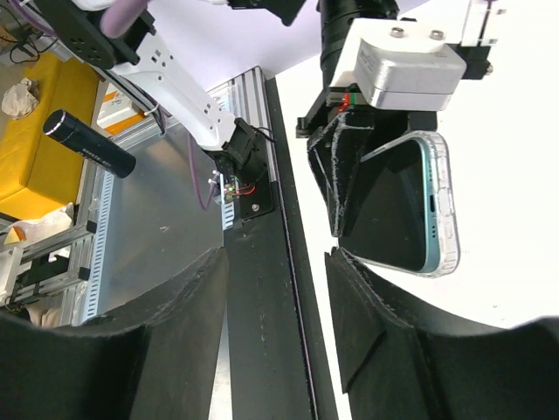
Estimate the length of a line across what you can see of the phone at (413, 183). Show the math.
Real span ≈ 7.9 cm
Endpoints: (395, 268), (425, 132)
Span in pixels = √((425 − 395)² + (268 − 132)²) = 139 px
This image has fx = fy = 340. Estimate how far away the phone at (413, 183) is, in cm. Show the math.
Distance = focal length × real span ÷ span in pixels = 340 × 7.9 ÷ 139 = 19.3 cm
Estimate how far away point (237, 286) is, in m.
0.59
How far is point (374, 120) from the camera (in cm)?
21.2
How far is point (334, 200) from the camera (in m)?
0.27
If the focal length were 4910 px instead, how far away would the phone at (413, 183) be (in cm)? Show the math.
Distance = focal length × real span ÷ span in pixels = 4910 × 7.9 ÷ 139 = 279.1 cm
